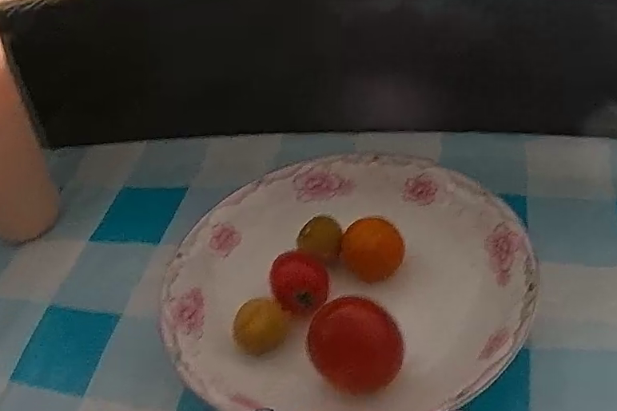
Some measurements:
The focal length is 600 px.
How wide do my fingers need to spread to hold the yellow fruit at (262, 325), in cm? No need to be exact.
3
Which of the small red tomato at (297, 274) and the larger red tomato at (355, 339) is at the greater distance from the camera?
small red tomato
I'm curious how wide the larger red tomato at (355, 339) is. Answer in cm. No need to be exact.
4
